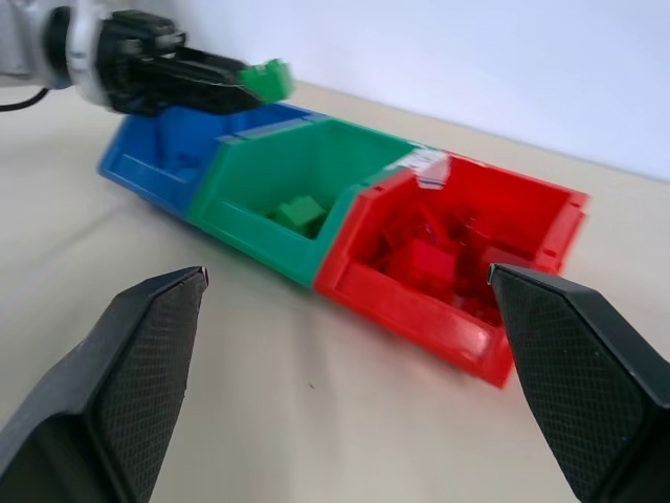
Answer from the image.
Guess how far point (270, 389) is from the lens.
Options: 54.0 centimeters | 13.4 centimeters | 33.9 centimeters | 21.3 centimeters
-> 21.3 centimeters
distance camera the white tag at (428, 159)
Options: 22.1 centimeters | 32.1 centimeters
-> 32.1 centimeters
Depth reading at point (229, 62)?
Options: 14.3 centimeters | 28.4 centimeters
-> 28.4 centimeters
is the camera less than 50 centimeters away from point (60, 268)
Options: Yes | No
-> Yes
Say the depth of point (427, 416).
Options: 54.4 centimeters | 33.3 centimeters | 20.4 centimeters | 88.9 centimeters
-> 20.4 centimeters
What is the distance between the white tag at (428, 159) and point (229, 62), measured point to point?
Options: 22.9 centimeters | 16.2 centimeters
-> 16.2 centimeters
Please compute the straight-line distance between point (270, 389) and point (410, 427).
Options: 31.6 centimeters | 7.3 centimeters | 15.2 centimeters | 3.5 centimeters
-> 7.3 centimeters
